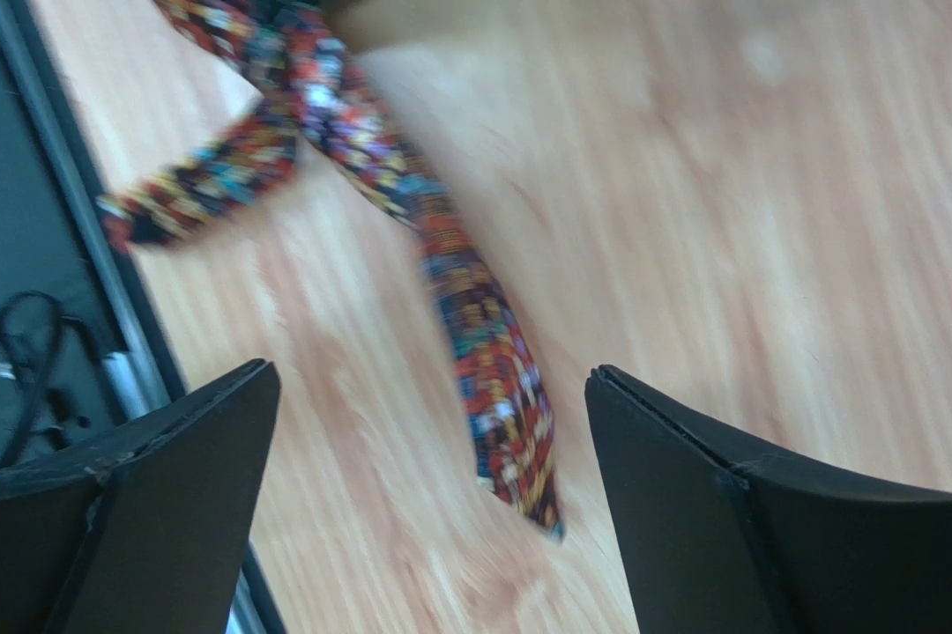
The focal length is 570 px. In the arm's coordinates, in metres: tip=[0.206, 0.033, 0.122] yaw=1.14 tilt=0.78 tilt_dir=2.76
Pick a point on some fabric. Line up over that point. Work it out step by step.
Fabric: at (271, 38)
Spot straight below the gripper: (441, 335)
Offset right in the image ≈ -0.069 m
Offset up in the image ≈ 0.121 m
Image right, in the arm's axes = (cos(yaw), sin(yaw)) = (cos(1.14), sin(1.14)) = (0.418, 0.909)
Image up, in the arm's axes = (-sin(yaw), cos(yaw)) = (-0.909, 0.418)
Move = offset right · image right + offset up · image up = -0.069 · (0.418, 0.909) + 0.121 · (-0.909, 0.418) = (-0.139, -0.012) m
Target = tip + move = (0.206, 0.033) + (-0.139, -0.012) = (0.067, 0.021) m
Distance to move = √((-0.139)² + (-0.012)²) = 0.140 m
Lined up to begin with (within 0.02 m)? 0.140 ≥ 0.02, so no
